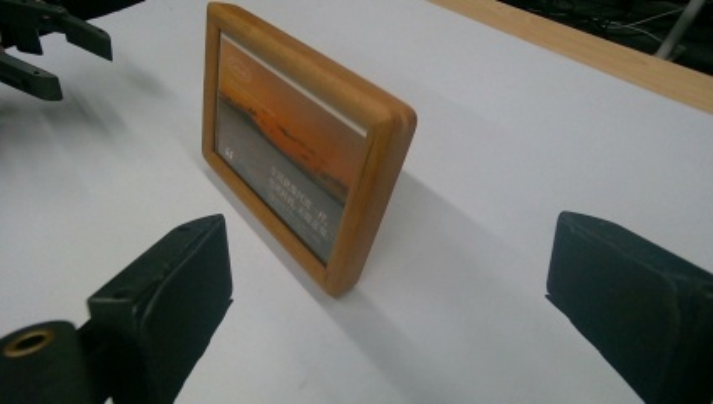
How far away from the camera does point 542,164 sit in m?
0.286

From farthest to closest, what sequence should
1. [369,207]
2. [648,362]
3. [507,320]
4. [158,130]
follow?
1. [158,130]
2. [507,320]
3. [369,207]
4. [648,362]

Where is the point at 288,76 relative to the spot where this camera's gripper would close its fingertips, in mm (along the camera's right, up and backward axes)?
(-46, 75, -89)

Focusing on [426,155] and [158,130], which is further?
[158,130]

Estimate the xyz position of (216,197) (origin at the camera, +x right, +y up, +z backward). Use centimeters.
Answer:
(-10.9, 0.3, -28.4)

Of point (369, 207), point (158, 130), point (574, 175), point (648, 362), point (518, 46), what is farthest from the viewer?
point (518, 46)

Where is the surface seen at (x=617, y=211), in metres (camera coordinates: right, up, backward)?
(0.185, -0.007, -0.256)

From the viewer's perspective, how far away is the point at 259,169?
245 mm

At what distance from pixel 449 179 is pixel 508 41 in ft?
0.690

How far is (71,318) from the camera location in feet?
0.760

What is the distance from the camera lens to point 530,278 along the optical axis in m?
0.230

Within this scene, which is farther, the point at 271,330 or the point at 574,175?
the point at 574,175

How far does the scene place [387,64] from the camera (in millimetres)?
376

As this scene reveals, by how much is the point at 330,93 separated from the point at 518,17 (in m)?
0.348

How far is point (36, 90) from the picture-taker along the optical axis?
31.1 cm

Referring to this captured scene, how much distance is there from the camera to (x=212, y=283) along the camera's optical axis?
3.13 inches

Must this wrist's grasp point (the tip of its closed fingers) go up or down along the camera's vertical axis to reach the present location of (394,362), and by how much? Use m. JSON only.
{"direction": "down", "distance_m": 0.084}

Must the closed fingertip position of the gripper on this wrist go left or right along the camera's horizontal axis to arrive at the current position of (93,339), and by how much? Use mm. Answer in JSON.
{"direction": "left", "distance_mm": 52}

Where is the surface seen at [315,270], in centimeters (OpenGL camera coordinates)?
(-2.5, -4.2, -22.6)

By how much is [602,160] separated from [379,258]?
19.5cm

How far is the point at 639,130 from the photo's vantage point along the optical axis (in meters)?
0.302

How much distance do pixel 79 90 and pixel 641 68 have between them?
1.860ft

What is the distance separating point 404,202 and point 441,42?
221mm

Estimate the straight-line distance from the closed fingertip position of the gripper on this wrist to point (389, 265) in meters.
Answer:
0.134

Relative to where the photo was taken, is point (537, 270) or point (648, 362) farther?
point (537, 270)

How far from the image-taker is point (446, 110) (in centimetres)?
32.9

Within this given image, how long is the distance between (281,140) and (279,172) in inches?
0.83
